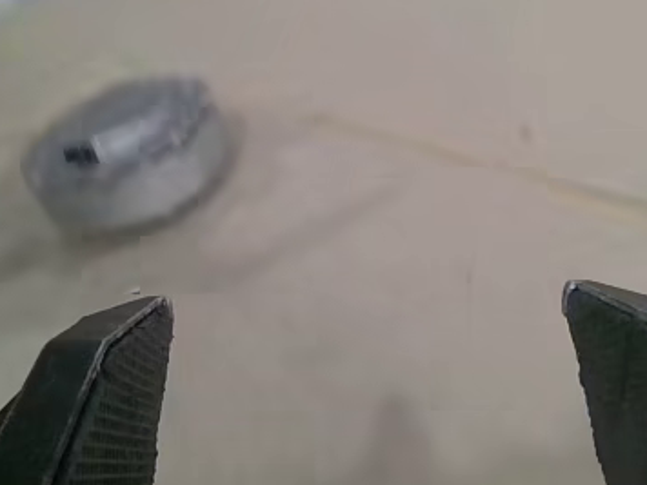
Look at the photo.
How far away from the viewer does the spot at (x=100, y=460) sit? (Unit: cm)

Around 7.1 cm

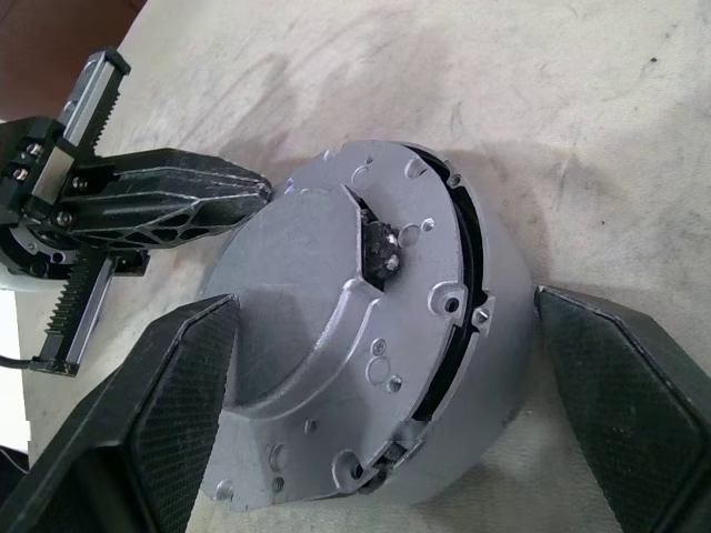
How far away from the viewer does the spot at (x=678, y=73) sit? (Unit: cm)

Around 10.3 cm

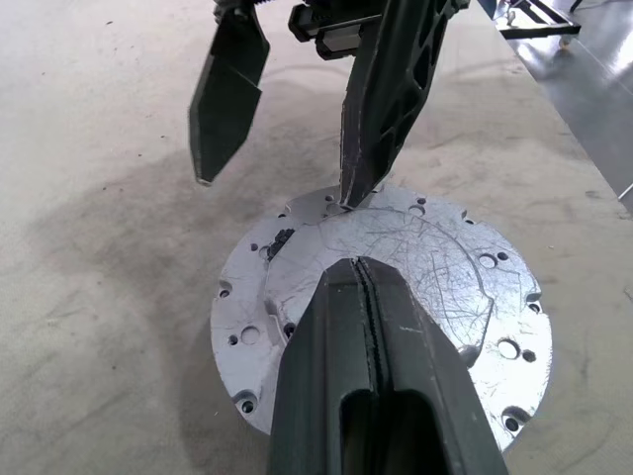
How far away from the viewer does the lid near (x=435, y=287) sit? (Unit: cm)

Around 11.4 cm

